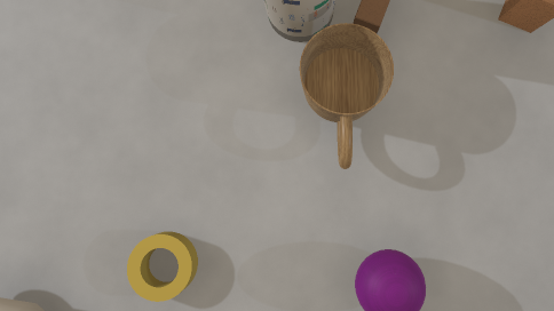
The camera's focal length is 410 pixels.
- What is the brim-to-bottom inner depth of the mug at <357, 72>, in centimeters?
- 5.5 centimeters.
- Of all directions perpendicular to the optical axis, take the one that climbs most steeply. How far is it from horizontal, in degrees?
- 6 degrees.
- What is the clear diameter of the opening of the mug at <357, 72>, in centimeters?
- 7.2 centimeters.
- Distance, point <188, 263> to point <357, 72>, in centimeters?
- 22.3 centimeters.
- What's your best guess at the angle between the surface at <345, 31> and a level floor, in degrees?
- 88 degrees.
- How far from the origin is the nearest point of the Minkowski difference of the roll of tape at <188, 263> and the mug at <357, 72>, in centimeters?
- 14.7 centimeters.
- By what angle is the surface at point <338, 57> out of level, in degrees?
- 0 degrees.
